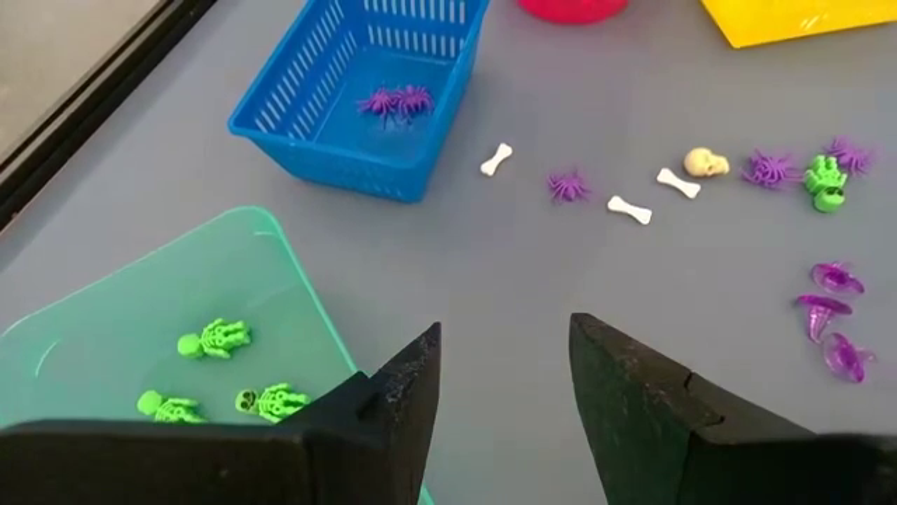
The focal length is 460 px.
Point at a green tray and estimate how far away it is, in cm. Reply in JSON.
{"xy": [266, 267], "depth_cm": 24.3}
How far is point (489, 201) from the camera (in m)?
0.28
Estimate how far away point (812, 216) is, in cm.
26.0
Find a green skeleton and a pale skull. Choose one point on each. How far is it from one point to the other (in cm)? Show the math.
Green skeleton: at (823, 178), depth ≈ 26.0 cm
Pale skull: at (707, 163), depth ≈ 26.9 cm
Difference in the image plane ≈ 6.4 cm
Depth difference = 26.9 − 26.0 = 0.9 cm
Straight-line distance = √(difference in the image plane² + depth difference²) = √(6.4² + 0.9²) = 6.5 cm
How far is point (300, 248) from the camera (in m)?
0.27
